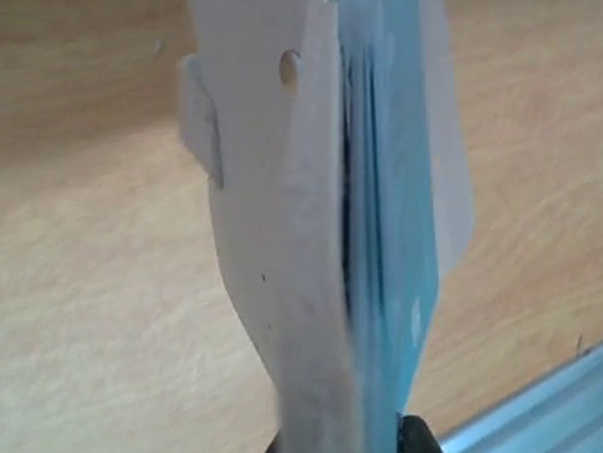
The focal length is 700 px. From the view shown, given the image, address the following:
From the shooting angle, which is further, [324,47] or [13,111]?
[13,111]

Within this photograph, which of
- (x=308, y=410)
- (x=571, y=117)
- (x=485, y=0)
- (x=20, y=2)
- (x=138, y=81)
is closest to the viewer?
(x=308, y=410)

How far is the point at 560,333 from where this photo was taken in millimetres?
370

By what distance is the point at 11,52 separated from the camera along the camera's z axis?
8.77 inches

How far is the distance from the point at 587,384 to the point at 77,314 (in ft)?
0.928

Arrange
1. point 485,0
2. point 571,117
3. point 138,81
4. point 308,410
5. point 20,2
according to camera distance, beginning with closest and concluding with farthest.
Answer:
point 308,410
point 20,2
point 138,81
point 485,0
point 571,117

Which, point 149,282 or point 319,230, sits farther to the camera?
point 149,282

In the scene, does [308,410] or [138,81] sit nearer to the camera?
[308,410]

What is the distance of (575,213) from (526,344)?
2.90 inches

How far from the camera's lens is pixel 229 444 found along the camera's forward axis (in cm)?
27.9

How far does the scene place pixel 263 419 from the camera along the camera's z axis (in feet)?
0.938

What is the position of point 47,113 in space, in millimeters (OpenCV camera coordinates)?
(-82, -37, 230)

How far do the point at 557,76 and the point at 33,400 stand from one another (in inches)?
10.83

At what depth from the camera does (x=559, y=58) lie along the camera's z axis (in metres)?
0.341

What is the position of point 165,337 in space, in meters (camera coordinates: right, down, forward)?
(-0.049, 0.040, 0.260)

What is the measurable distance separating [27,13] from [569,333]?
30.3 cm

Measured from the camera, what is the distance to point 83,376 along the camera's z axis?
0.813ft

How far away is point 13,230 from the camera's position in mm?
230

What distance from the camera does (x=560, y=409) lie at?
0.377 meters

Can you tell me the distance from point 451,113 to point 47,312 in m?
0.180

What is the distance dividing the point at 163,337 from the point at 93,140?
0.246ft

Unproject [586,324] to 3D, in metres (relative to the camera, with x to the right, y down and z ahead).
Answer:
(0.158, 0.054, 0.379)

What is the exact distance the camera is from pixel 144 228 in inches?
9.87
